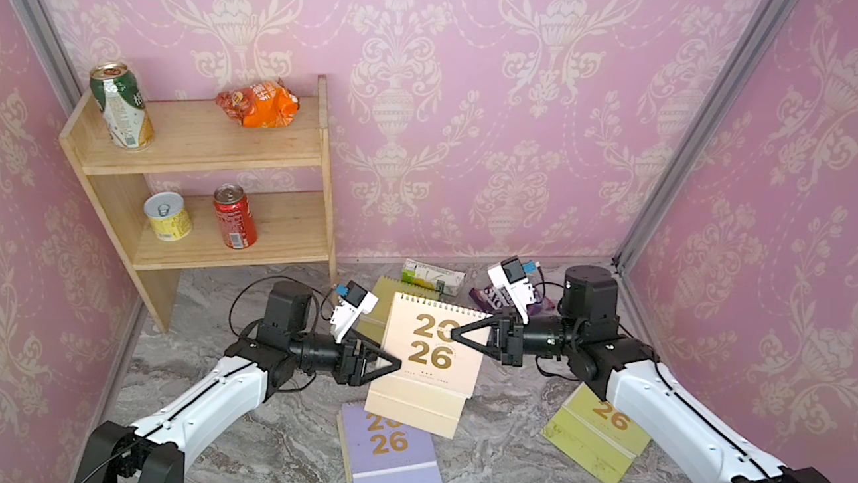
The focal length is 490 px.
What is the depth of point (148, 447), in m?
0.474
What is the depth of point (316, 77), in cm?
84.4
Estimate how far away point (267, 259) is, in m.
0.943
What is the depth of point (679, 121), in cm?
97.5
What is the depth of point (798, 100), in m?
0.781
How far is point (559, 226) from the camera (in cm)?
119.0
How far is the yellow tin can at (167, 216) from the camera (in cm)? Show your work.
Opposite edges: (161, 191), (173, 242)
True size ≈ 10.3 cm
Size in the image = sqrt((173 - 161)^2 + (242 - 191)^2) = 52 px
Distance = focal length * true size / size in the image = 490 * 10.3 / 52 = 97.1 cm
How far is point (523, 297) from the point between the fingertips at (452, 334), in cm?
11.7
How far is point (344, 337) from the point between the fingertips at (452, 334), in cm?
16.2
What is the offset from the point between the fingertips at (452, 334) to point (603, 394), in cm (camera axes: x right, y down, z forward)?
16.2, 6.7, -13.6
